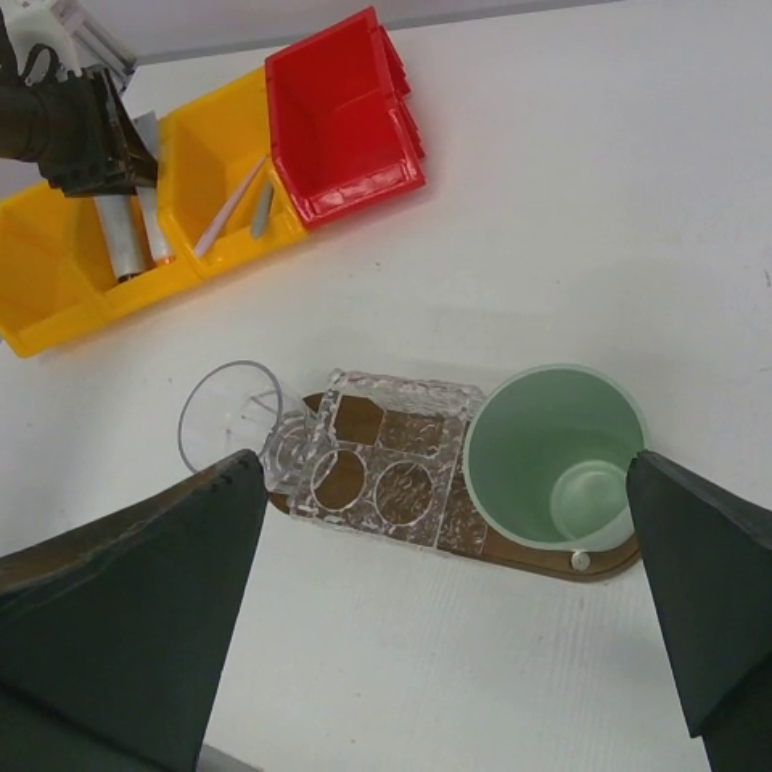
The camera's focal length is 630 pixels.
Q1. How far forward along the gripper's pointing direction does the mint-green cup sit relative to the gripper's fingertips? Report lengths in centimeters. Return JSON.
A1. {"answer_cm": 12.6}

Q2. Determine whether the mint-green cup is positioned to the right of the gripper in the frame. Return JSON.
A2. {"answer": true}

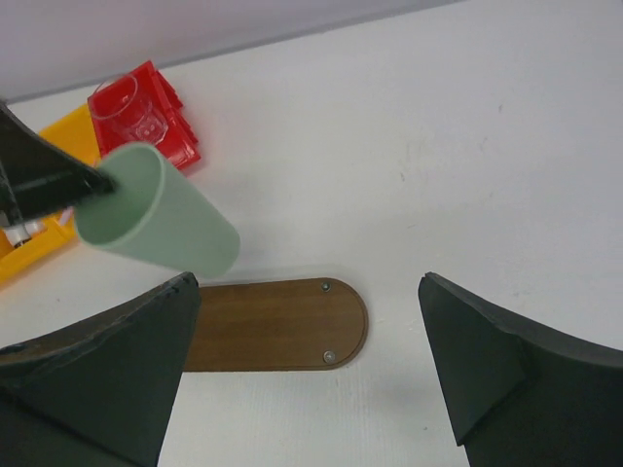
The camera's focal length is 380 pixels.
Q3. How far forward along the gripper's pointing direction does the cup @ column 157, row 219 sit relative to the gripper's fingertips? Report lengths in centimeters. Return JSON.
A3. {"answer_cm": 10.2}

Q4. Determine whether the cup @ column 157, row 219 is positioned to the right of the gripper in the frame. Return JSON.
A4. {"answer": false}

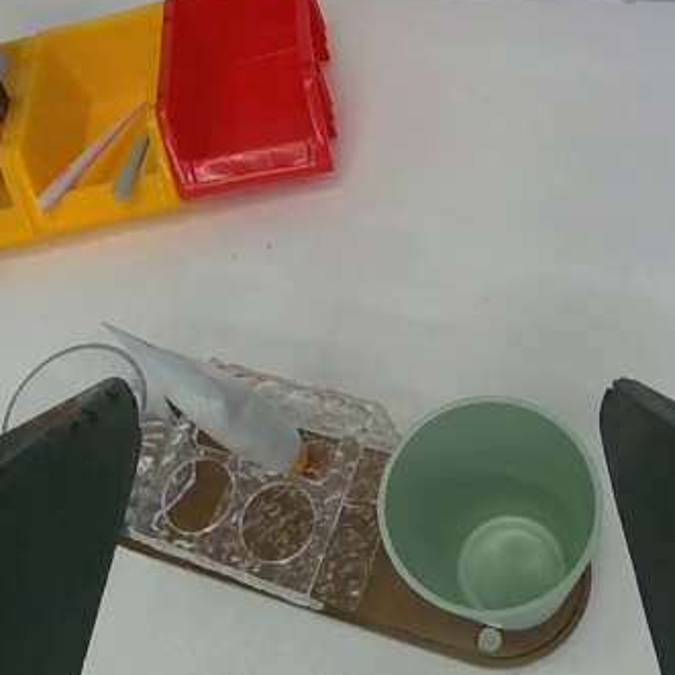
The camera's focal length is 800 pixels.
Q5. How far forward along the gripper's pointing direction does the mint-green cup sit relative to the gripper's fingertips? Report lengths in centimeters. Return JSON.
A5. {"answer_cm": 10.0}

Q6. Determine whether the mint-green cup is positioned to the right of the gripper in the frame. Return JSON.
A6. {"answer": true}

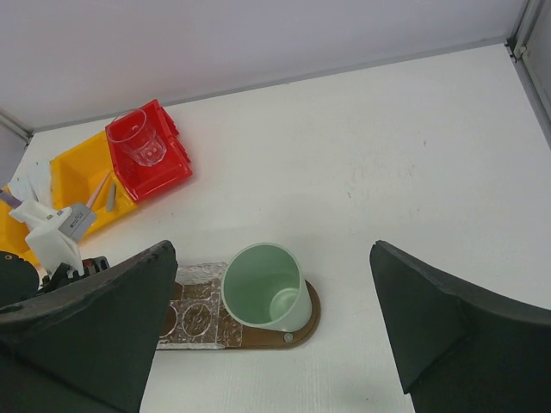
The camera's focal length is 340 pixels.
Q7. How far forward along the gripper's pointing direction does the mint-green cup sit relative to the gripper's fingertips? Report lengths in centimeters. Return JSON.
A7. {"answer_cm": 10.9}

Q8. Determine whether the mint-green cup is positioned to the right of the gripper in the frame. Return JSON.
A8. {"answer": false}

